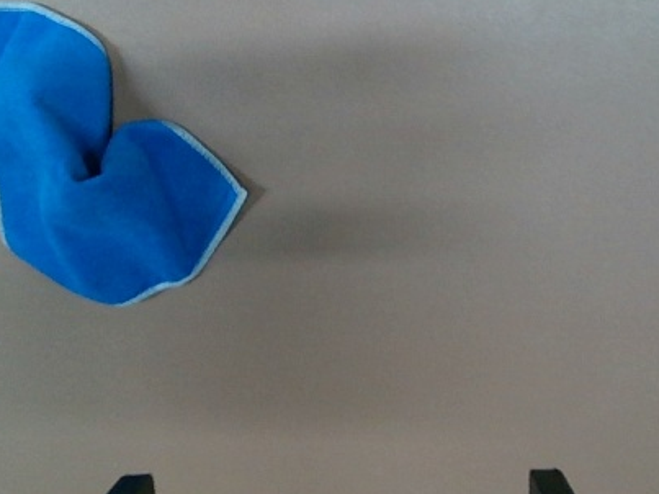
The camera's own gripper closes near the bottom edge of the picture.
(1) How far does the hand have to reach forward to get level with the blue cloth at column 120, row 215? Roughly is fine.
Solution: 11 inches
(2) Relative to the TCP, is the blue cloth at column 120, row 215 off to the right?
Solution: no
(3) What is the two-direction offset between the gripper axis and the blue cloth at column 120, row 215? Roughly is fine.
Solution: left: 7 inches and up: 2 inches
